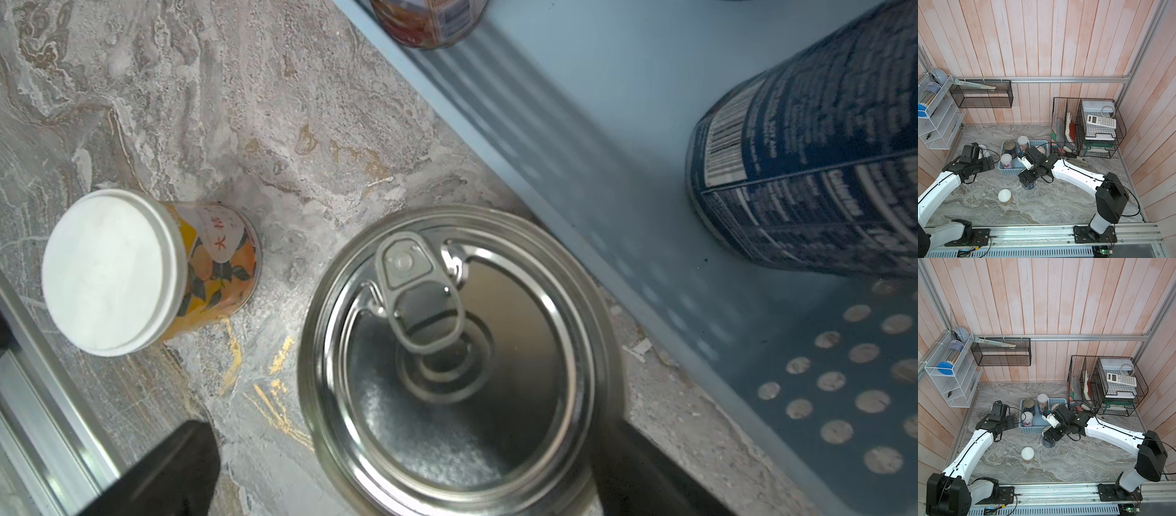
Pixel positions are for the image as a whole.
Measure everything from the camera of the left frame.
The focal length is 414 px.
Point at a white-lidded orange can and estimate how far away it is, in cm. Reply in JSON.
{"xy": [114, 271], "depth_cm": 17.3}
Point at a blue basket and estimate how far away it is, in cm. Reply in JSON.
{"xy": [578, 51], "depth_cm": 21.3}
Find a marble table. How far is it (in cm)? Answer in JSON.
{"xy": [127, 33], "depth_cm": 26.8}
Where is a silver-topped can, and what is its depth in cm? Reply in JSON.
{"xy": [459, 378], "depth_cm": 11.2}
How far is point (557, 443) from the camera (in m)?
0.105
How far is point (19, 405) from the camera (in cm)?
26.6
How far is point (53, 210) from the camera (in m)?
0.271
